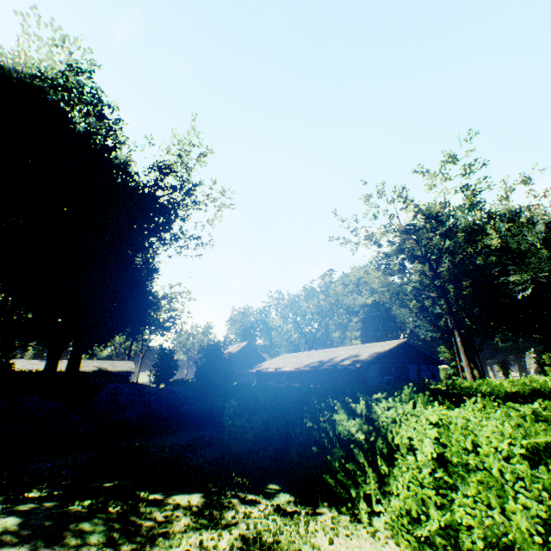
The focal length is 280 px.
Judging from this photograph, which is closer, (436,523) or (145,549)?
(436,523)

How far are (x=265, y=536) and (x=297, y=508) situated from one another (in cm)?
137

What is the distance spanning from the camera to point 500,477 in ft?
13.2

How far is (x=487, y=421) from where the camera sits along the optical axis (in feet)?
14.9

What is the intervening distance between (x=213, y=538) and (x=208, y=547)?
0.37 meters

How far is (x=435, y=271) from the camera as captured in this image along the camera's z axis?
31.7 m

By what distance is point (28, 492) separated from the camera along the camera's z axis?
7262 millimetres

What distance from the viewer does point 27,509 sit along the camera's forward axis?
5.64 m

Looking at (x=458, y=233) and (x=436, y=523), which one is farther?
(x=458, y=233)

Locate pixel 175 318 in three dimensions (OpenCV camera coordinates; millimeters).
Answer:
(-21844, 9281, 60000)

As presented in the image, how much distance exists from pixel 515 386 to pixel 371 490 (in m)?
19.4

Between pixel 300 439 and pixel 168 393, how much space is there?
12091 millimetres

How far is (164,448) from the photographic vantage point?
11.7 m

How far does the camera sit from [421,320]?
218 feet

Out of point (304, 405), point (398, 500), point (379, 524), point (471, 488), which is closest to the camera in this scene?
point (471, 488)

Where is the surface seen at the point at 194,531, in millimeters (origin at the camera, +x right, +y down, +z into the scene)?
(-1560, 4910, 5281)

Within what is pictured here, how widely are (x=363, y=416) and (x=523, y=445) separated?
2.80 meters

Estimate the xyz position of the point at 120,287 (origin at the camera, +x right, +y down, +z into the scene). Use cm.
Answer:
(-1962, 148, 3497)

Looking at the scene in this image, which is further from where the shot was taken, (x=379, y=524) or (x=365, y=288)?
(x=365, y=288)

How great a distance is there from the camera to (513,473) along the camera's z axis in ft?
12.5

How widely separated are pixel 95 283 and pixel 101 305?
76.5ft

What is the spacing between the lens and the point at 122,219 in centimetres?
2853

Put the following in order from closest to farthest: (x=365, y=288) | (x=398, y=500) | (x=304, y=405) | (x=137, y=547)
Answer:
(x=137, y=547), (x=398, y=500), (x=304, y=405), (x=365, y=288)
